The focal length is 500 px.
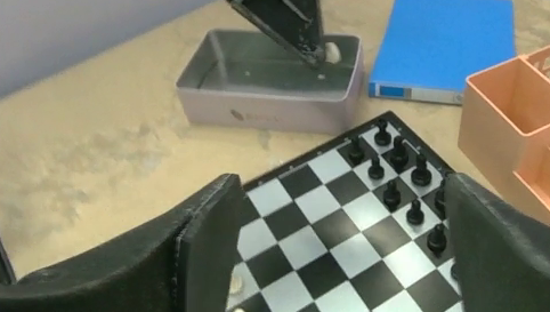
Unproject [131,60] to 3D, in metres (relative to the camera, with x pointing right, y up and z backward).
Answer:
(-0.185, 0.126, -0.677)

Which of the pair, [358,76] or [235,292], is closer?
[235,292]

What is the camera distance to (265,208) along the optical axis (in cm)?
45.8

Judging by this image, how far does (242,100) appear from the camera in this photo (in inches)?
20.42

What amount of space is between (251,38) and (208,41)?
0.168ft

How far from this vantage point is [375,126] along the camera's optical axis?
501 mm

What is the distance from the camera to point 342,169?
471 millimetres

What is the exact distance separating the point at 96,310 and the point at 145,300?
0.051ft

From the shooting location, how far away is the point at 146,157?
552 mm

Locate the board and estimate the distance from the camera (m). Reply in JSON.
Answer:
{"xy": [346, 276], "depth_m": 0.399}

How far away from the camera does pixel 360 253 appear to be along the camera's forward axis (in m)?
0.410

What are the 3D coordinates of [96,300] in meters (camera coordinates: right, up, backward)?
(-0.023, -0.019, -0.069)

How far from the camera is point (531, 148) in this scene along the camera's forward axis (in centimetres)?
38.1

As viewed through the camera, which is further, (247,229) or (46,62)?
(46,62)

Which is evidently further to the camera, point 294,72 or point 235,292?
point 294,72

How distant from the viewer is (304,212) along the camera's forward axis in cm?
44.7

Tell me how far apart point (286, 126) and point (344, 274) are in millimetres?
186

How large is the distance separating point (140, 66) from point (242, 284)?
0.362 meters
